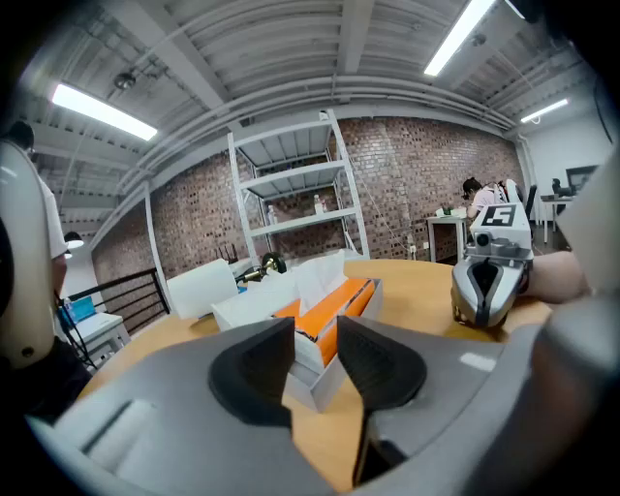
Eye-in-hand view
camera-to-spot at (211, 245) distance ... 187 centimetres.
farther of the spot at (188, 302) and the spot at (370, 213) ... The spot at (370, 213).
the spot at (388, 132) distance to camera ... 169 centimetres.
